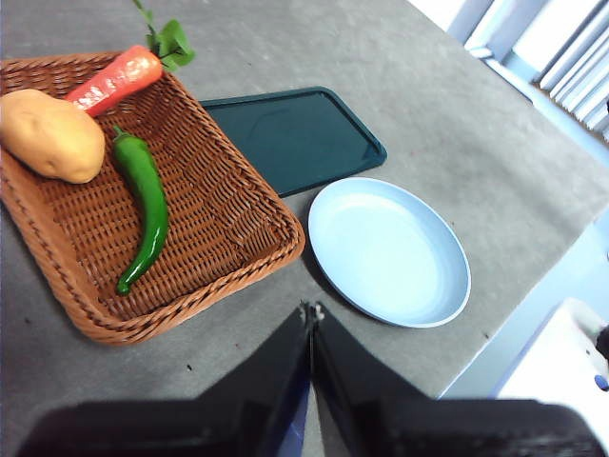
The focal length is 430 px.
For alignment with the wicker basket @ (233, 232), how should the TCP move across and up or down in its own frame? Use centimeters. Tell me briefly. You'd move 7.7 centimetres to the left and 8.0 centimetres down.
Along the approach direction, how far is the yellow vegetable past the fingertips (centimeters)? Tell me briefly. It's 24.0 centimetres.
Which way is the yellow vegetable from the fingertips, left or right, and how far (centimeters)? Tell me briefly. For the yellow vegetable: 20.9 centimetres to the left.
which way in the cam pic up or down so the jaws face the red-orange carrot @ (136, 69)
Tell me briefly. Needs to go up.
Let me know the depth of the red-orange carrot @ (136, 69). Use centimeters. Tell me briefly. The camera is 42.7 centimetres from the red-orange carrot @ (136, 69).
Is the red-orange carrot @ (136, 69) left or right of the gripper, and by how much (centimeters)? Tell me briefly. Roughly 17.2 centimetres to the left for the red-orange carrot @ (136, 69).
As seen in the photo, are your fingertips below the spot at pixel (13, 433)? No.
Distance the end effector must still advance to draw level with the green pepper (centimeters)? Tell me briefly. The green pepper: 28.3 centimetres.
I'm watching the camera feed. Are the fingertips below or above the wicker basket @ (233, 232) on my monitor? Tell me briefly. In the photo, the fingertips are below the wicker basket @ (233, 232).
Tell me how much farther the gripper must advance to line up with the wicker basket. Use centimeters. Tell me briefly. The wicker basket is 28.2 centimetres ahead.
